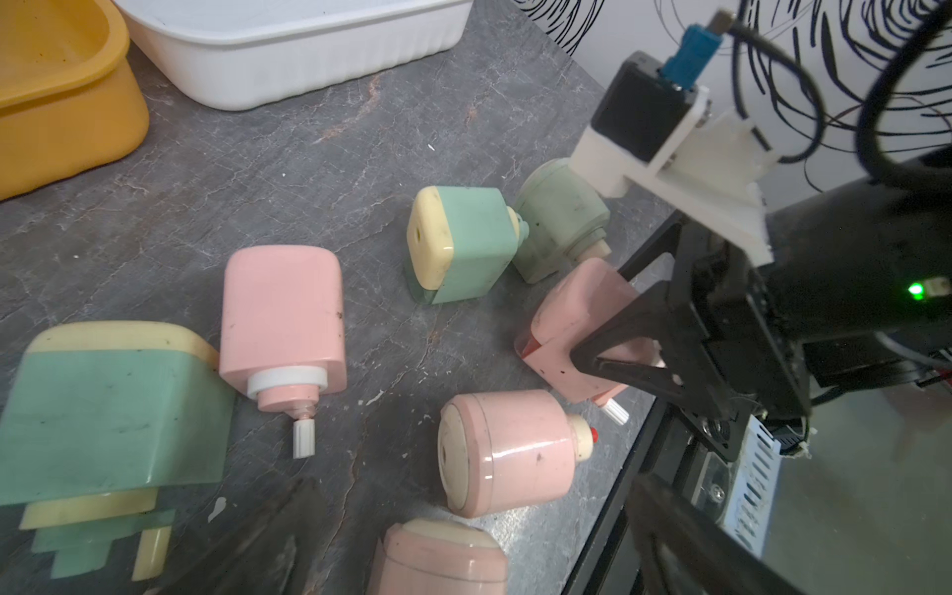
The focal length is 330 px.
Would the right arm have the shorter reach to the pink sharpener at (282, 364), if arms stood at the photo's left and right edges? Answer: No.
If you had to point to where the pink sharpener at (282, 364) isn't, would you point left or right of centre? Answer: Right.
If this photo were rotated 180 degrees, would the yellow bin at (84, 97) end up right of centre? Answer: Yes.
